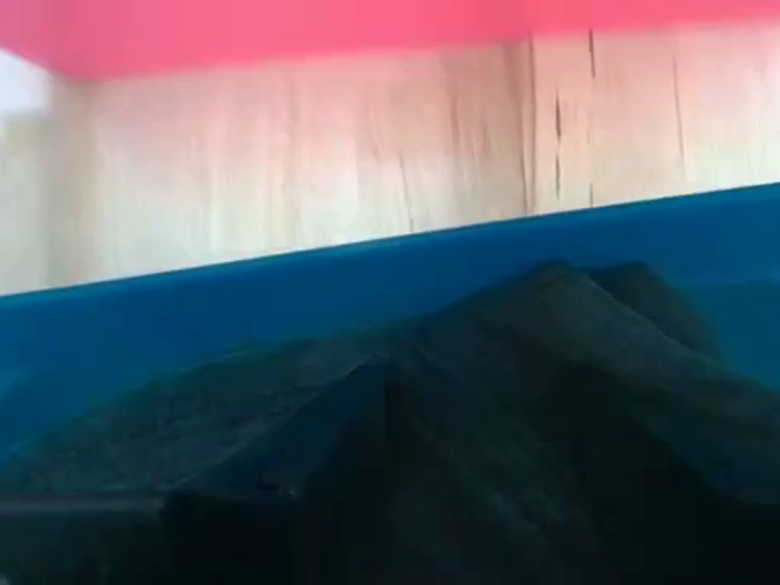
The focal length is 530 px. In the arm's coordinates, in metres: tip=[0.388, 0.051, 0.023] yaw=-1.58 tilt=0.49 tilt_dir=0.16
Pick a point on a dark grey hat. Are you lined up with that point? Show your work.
Dark grey hat: at (533, 405)
Where the gripper would land: (481, 381)
Error right in the image ≈ 0.013 m
Error up in the image ≈ -0.006 m
Image right, in the arm's axes = (cos(yaw), sin(yaw)) = (cos(-1.58), sin(-1.58)) = (-0.009, -1.000)
Image up, in the arm's axes = (-sin(yaw), cos(yaw)) = (1.000, -0.009)
Move = error right * image right + error up * image up = 0.013 * (-0.009, -1.000) + (-0.006) * (1.000, -0.009) = (-0.006, -0.013) m
Target = tip + move = (0.388, 0.051) + (-0.006, -0.013) = (0.382, 0.038) m
Length of the move = sqrt((-0.006)^2 + (-0.013)^2) = 0.014 m
Lined up (within 0.02 m)? 0.014 < 0.02, so yes
